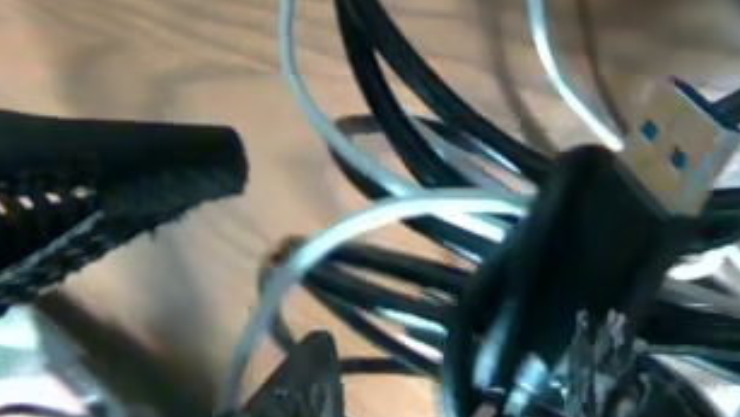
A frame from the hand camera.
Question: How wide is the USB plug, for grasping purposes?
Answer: 0.013 metres

